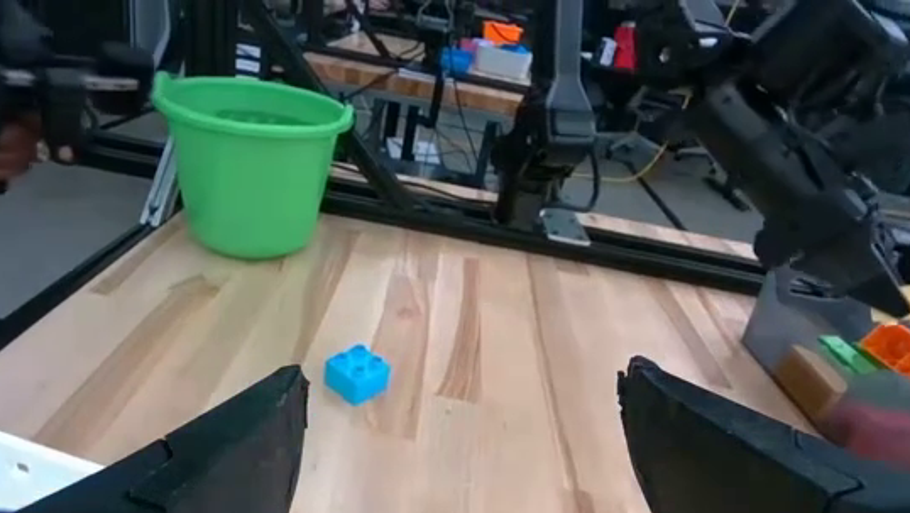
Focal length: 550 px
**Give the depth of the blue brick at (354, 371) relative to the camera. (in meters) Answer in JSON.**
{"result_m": 0.364}

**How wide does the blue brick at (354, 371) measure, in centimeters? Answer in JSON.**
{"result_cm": 4.0}

